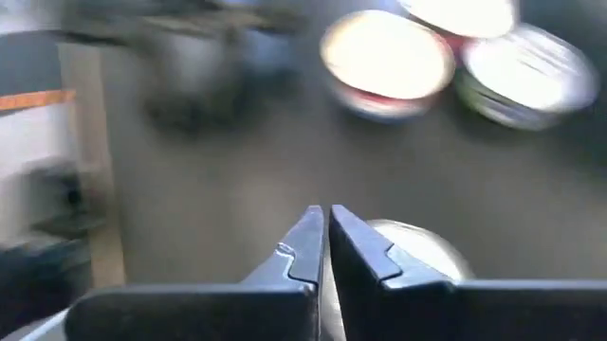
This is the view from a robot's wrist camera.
1. what is distance of the surface at (124,134) to the camera
Its depth is about 28.4 centimeters.
2. Looking at this photo, what's the depth of the surface at (482,218)?
Looks like 24.3 centimeters.
3. Depth estimate for the surface at (139,152), please.
That's 27.6 centimeters.
